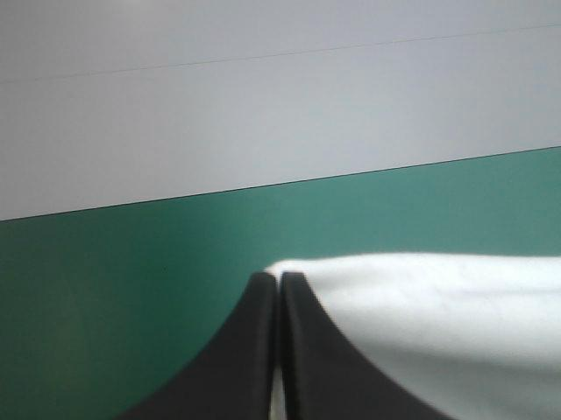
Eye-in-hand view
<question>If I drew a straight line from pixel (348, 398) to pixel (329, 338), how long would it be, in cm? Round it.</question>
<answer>2 centimetres</answer>
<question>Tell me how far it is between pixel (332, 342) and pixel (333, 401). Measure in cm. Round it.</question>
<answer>2 centimetres</answer>
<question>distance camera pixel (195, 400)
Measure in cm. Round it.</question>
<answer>6 centimetres</answer>
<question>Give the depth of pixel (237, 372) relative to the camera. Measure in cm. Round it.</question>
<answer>7 centimetres</answer>
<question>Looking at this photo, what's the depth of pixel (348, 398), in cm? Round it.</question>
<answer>6 centimetres</answer>
